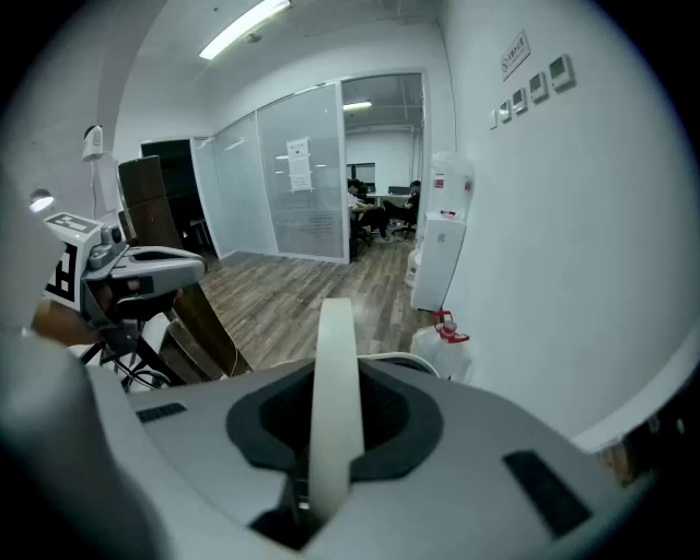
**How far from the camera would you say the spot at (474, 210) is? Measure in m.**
0.820m.

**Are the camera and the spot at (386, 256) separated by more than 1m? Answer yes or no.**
Yes.

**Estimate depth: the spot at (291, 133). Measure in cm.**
164.0cm.

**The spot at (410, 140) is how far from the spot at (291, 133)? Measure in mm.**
3999mm.

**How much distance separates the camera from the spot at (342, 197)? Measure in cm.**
189.6cm.

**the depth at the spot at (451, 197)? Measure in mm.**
919mm.

